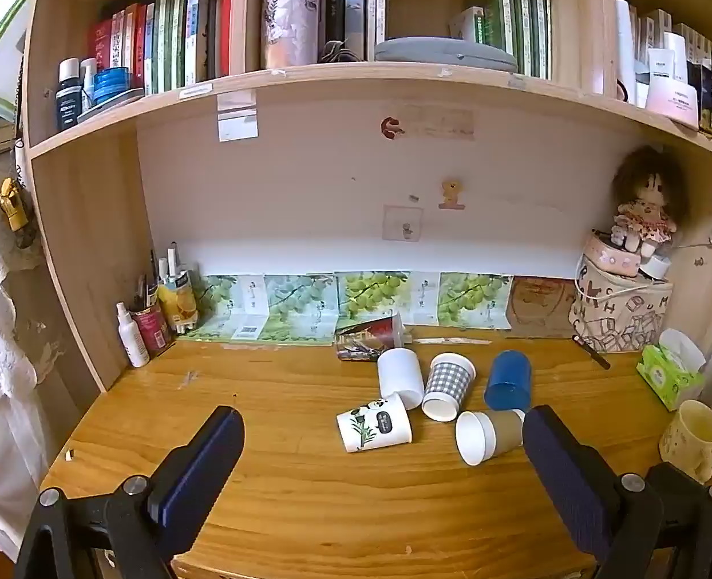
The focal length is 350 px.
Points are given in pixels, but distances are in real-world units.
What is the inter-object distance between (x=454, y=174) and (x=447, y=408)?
412 mm

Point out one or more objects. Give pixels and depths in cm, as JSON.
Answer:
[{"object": "wooden desk", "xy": [276, 500], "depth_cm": 37.1}]

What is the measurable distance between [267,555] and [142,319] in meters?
0.506

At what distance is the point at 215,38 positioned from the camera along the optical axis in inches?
15.36

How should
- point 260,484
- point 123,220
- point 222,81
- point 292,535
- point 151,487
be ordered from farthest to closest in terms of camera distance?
point 123,220
point 260,484
point 292,535
point 222,81
point 151,487

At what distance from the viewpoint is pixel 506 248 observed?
664mm

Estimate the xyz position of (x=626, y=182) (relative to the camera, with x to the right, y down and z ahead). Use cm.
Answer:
(54.3, -23.0, 53.6)

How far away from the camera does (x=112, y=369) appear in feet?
1.837

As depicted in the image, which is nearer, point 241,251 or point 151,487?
point 151,487

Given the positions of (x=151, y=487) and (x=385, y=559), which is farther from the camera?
(x=385, y=559)

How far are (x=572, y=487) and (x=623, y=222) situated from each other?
0.697 metres

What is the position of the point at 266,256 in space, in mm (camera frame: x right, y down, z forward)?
(-186, -69, 714)

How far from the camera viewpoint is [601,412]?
45.3 cm

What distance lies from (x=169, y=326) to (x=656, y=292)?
1.022m

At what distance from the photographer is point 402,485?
388mm

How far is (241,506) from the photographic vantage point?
35.9 centimetres

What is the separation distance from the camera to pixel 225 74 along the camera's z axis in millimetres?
410

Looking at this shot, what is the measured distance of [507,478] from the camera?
37.8 centimetres
